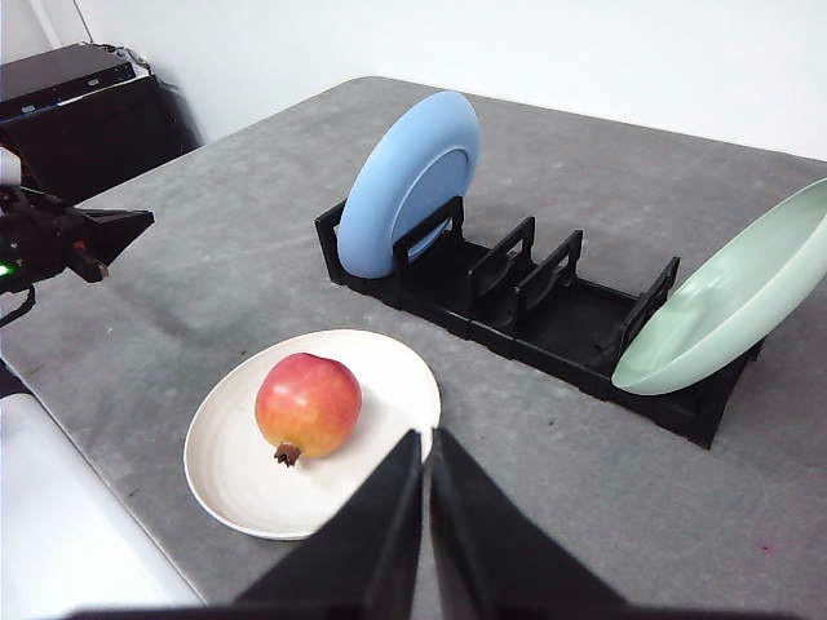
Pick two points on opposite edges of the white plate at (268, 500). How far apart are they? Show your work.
Actual size ≈ 20.1 cm
Edge pixels: (198, 500), (417, 355)
Size in pixels = sqrt((417 - 198)^2 + (500 - 355)^2) = 263 px
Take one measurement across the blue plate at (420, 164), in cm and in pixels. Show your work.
Actual size ≈ 18.3 cm
Edge pixels: (338, 256), (473, 111)
Size in pixels = sqrt((473 - 338)^2 + (256 - 111)^2) = 198 px
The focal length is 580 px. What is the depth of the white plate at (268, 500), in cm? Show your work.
Depth = focal length * actual size / size in pixels = 580 * 20.1 / 263 = 44.3 cm
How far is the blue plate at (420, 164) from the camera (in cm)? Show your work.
Depth = focal length * actual size / size in pixels = 580 * 18.3 / 198 = 53.6 cm
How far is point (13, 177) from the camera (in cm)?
47.1
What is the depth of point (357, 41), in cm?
113.8
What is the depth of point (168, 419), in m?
0.515
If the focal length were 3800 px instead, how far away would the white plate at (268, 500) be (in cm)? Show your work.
Depth = focal length * actual size / size in pixels = 3800 * 20.1 / 263 = 290.4 cm
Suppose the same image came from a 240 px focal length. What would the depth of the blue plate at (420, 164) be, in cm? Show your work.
Depth = focal length * actual size / size in pixels = 240 * 18.3 / 198 = 22.2 cm
